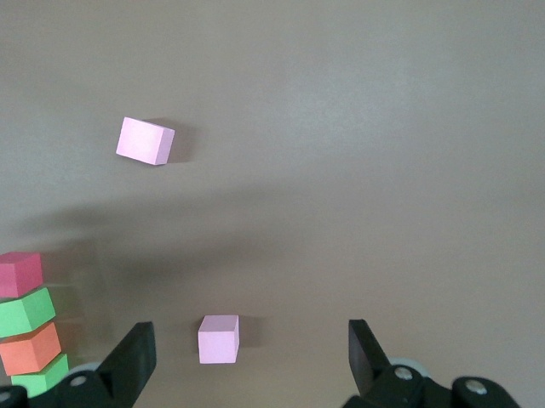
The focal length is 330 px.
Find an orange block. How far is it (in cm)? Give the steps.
Position in the image: (31, 346)
Opposite edges: (24, 335), (39, 371)
Size in the image = √((39 - 24)² + (371 - 335)²) = 39 px
Real size ≈ 6.8 cm
Distance = focal length · real size / size in the image = 330 · 6.8 / 39 = 57.5 cm
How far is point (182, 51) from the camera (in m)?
0.54
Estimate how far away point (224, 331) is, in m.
0.56
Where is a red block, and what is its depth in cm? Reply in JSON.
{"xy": [19, 274], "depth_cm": 54.8}
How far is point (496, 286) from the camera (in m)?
0.60
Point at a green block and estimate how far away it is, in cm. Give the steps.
Position in the image: (26, 310)
Opposite edges: (18, 298), (31, 332)
Size in the image = √((31 - 18)² + (332 - 298)²) = 36 px
Real size ≈ 6.2 cm
Distance = focal length · real size / size in the image = 330 · 6.2 / 36 = 56.8 cm
